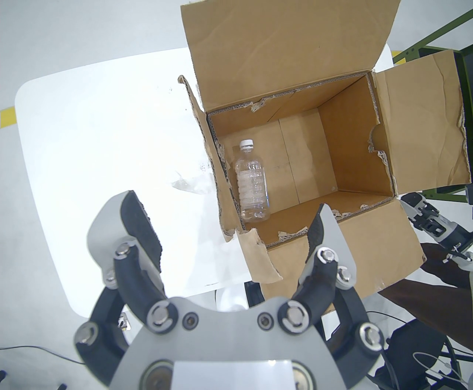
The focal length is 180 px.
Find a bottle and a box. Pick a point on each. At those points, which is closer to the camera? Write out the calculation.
Bottle: pixel (253, 182), depth ~ 38.8 cm
Box: pixel (281, 48), depth ~ 21.5 cm
Depths: 21.5 < 38.8
Closer: box
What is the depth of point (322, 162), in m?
0.45
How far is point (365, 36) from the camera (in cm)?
22.4
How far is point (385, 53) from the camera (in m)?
0.45
